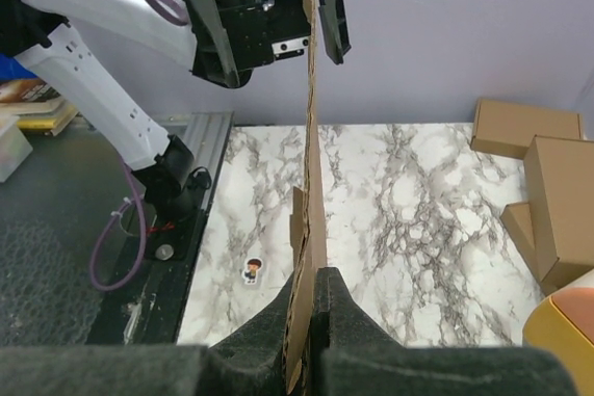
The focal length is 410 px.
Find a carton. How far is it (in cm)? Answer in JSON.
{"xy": [516, 216], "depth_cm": 66.0}
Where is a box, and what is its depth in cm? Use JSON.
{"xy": [507, 127], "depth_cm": 80.4}
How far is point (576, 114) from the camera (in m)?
0.820
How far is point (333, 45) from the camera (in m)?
0.304
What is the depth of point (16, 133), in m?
0.801
